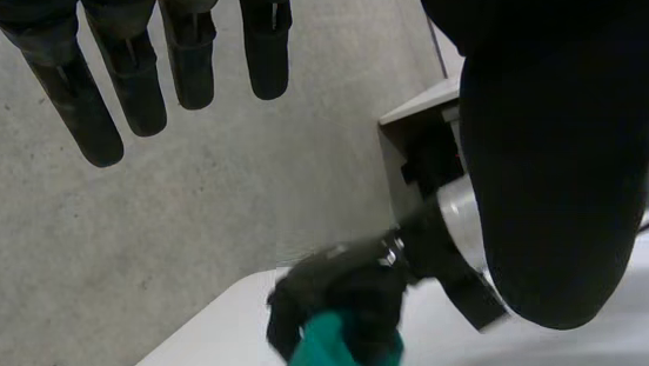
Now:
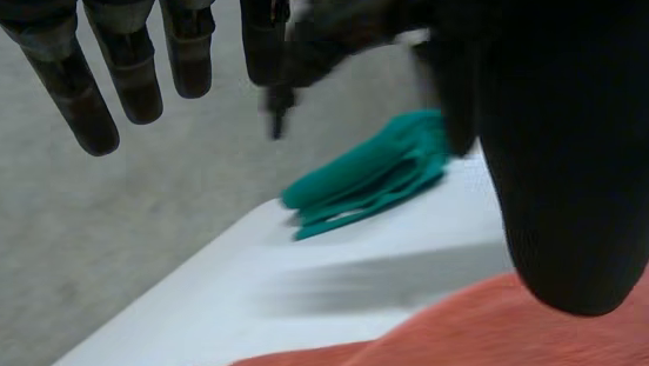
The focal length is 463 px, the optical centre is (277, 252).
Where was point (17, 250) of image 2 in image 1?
[10, 329]
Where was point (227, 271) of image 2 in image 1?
[218, 354]
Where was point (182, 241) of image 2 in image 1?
[168, 316]
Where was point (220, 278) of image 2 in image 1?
[211, 362]
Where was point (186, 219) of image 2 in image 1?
[172, 294]
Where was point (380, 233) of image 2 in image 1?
hidden
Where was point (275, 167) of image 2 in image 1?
[256, 241]
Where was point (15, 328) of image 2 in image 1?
out of view
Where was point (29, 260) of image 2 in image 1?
[21, 339]
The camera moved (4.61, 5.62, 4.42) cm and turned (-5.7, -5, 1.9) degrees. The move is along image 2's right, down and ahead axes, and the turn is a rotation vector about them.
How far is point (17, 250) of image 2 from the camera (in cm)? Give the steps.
Match in image 1: (10, 329)
Lens distortion: small
With the camera's turn undone = (10, 329) rotated by (5.7, 5, -1.9) degrees = (66, 288)
Shift in x = 66 - 17 = 49 px
Pixels from centre = 66 - 277 = -211 px
Depth = (focal length × move right - pixels from centre × move ahead) / shift = (463 × 4.61 - (-211) × 4.42) / 49 = (2134.43 - (-932.62)) / 49 = 3067.05 / 49 = 62.6 cm
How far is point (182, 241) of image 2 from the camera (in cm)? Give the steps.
Match in image 1: (168, 316)
Lens distortion: small
With the camera's turn undone = (168, 316) rotated by (5.7, 5, -1.9) degrees = (212, 272)
Shift in y = 272 - 241 = 31 px
Pixels from centre = 272 - 252 = 20 px
Depth = (focal length × move down - pixels from centre × move ahead) / shift = (463 × 5.62 - 20 × 4.42) / 31 = (2602.06 - 88.4) / 31 = 2513.66 / 31 = 81.1 cm
